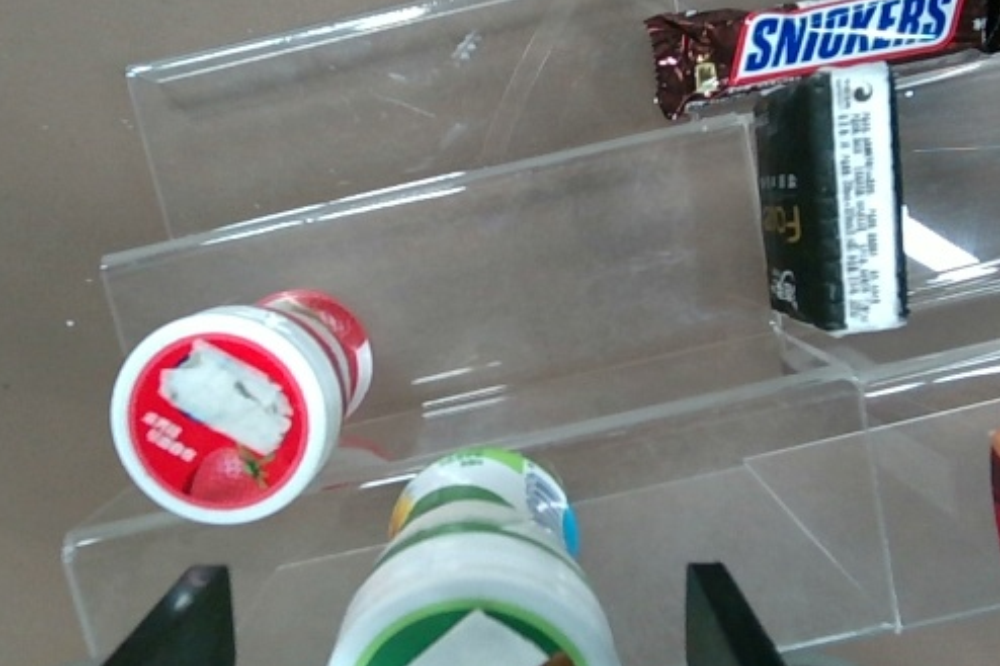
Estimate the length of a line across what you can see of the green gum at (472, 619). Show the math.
Real span ~ 4.8 cm
Edges: (343, 619), (606, 619)
Span in pixels = 606 - 343 = 263 px
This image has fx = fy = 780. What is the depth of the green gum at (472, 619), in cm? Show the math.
Distance from the camera = focal length * real span / span in pixels = 780 * 4.8 / 263 = 14.2 cm
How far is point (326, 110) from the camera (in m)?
0.354
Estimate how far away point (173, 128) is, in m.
0.355
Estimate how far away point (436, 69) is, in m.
0.353
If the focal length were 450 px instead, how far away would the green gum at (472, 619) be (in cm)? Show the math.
Distance from the camera = focal length * real span / span in pixels = 450 * 4.8 / 263 = 8.2 cm
